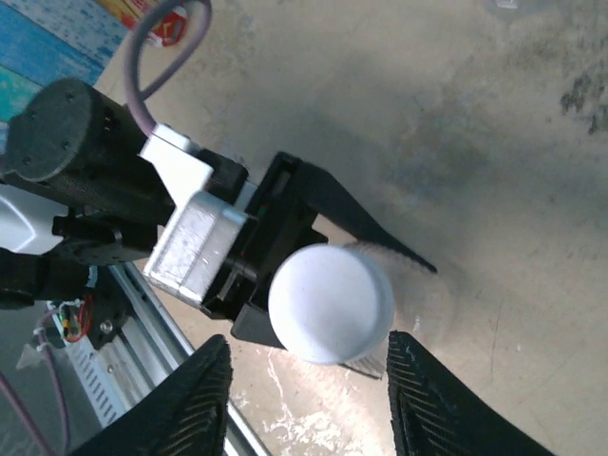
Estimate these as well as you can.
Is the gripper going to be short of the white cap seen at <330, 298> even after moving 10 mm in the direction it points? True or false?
true
